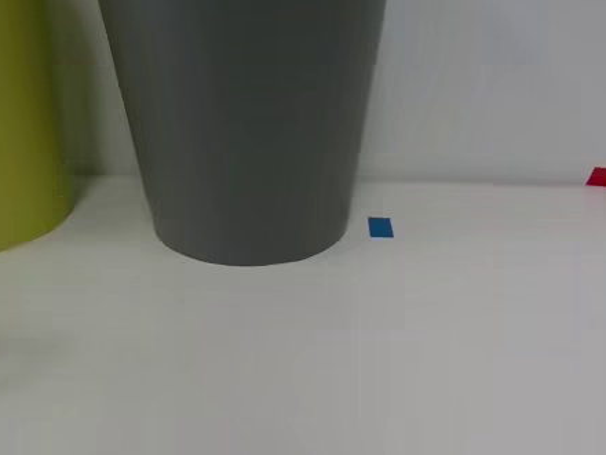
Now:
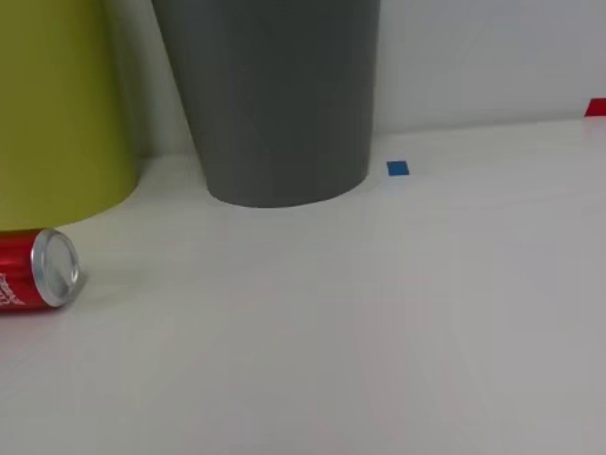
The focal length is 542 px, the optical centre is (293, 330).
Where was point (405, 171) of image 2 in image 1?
[389, 232]
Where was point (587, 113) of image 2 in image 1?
[589, 182]
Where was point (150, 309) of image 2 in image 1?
[53, 402]
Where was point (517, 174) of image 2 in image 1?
[516, 250]
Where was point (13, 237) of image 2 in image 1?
out of view
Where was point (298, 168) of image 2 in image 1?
[264, 222]
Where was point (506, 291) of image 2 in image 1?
[509, 423]
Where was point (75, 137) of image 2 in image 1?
out of view
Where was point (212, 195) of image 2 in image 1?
[160, 236]
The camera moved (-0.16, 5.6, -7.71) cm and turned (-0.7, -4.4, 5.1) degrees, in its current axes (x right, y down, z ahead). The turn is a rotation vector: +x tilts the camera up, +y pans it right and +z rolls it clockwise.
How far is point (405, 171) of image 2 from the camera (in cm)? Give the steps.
Match in image 1: (389, 232)
Lens distortion: small
Corrected for the turn = (389, 232) rotated by (0.7, 4.4, -5.1) degrees = (423, 213)
Parallax in y = 213 - 171 = 42 px
Pixels from centre = 213 - 330 = -117 px
Depth = (focal length * move down - pixels from centre * move ahead) / parallax = (542 * 5.6 - (-117) * (-7.71)) / 42 = (3035.2 - 902.07) / 42 = 2133.13 / 42 = 50.8 cm
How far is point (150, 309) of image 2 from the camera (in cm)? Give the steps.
Match in image 1: (53, 402)
Lens distortion: small
Corrected for the turn = (53, 402) rotated by (0.7, 4.4, -5.1) degrees = (108, 412)
Parallax in y = 412 - 309 = 103 px
Pixels from centre = 412 - 330 = 82 px
Depth = (focal length * move down - pixels from centre * move ahead) / parallax = (542 * 5.6 - 82 * (-7.71)) / 103 = (3035.2 - (-632.22)) / 103 = 3667.42 / 103 = 35.6 cm
